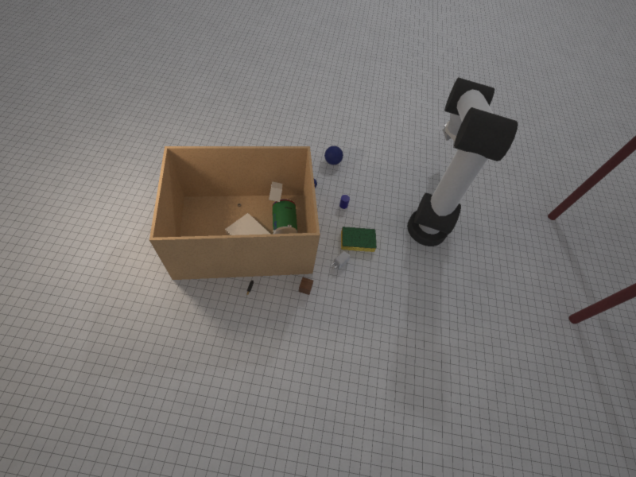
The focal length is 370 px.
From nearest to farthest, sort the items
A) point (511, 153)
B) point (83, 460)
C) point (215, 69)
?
point (83, 460), point (511, 153), point (215, 69)

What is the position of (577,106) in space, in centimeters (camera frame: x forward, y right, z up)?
(163.8, 116.4, 59.0)

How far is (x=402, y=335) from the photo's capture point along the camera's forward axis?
1.014 m

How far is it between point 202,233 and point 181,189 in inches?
6.26

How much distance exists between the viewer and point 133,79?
1.452 meters

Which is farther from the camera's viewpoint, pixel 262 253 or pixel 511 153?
pixel 511 153

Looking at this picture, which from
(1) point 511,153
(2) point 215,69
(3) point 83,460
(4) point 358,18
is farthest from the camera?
(4) point 358,18

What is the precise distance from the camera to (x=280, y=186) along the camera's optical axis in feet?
3.659

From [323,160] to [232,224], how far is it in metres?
0.427

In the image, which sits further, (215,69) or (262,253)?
(215,69)

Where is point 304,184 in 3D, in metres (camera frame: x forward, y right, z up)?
(1.163, -0.042, 0.171)

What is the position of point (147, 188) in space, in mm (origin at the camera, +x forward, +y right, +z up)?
(1189, -555, 164)

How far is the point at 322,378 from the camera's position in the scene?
0.935 metres

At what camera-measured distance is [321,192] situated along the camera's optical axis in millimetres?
1247

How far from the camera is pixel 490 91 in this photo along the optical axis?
104.8 cm

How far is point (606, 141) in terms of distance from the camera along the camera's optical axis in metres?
1.534

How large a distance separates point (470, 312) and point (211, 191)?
0.875m

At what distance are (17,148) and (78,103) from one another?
0.266 meters

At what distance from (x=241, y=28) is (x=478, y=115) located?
4.362 ft

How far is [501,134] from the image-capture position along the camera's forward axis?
83.4cm

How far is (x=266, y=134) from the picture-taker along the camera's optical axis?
136.5cm

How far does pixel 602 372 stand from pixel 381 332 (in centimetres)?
62.1
